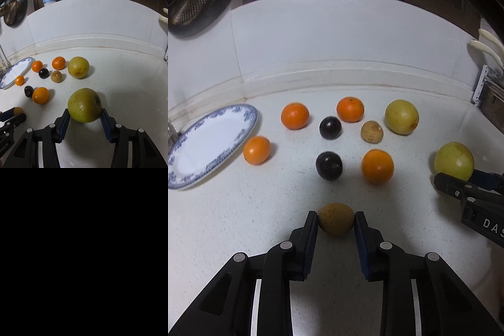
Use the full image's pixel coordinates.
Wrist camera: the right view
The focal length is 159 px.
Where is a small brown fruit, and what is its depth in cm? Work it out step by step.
Pixel: (372, 132)
Opposite edges: (361, 128), (383, 136)
Size in pixels = √((383 − 361)² + (136 − 128)²) = 23 px
True size ≈ 2.8 cm
Depth = focal length × true size ÷ size in pixels = 159 × 2.8 ÷ 23 = 19.4 cm
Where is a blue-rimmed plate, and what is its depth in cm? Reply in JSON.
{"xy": [208, 144], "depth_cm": 20.1}
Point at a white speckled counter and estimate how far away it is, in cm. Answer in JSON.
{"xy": [234, 219], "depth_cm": 13.0}
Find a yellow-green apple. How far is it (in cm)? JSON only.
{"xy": [401, 117], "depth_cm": 18.3}
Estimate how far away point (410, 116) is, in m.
0.181
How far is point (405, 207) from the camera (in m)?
0.141
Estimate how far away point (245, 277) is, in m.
0.054
